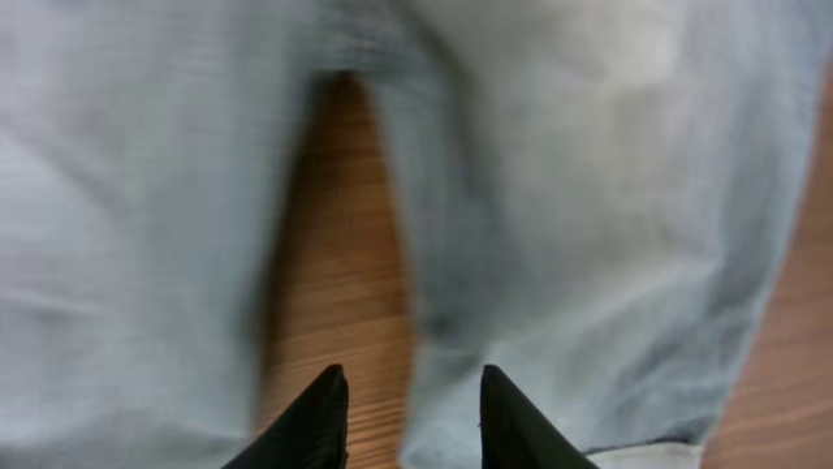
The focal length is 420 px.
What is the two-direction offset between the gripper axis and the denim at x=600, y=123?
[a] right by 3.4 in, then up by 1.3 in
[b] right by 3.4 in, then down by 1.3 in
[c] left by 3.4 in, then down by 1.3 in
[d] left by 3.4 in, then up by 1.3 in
a
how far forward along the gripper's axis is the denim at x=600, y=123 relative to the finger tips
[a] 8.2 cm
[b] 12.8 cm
b
